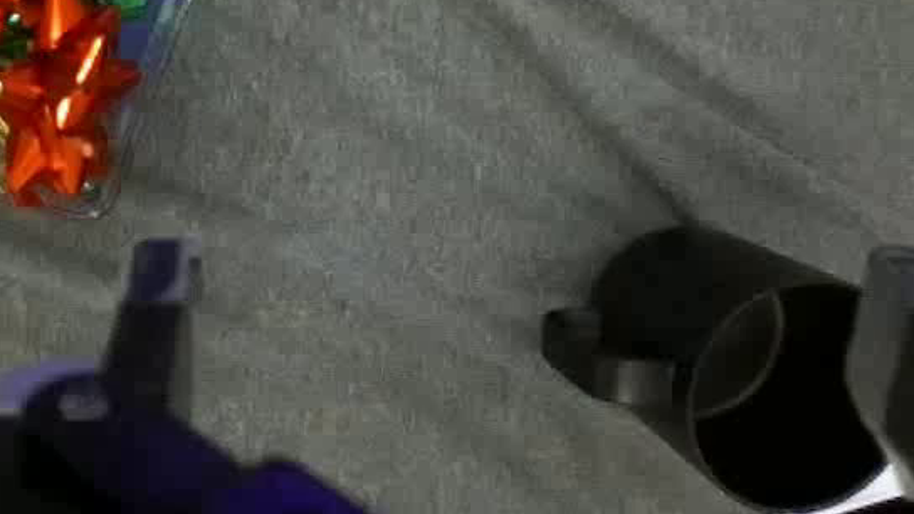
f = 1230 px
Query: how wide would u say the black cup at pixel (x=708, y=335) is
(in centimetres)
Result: I'd estimate 7.2 cm.
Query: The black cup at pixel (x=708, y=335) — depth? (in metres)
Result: Maybe 0.392 m.
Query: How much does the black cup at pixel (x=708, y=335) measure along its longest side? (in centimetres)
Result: About 11.1 cm.
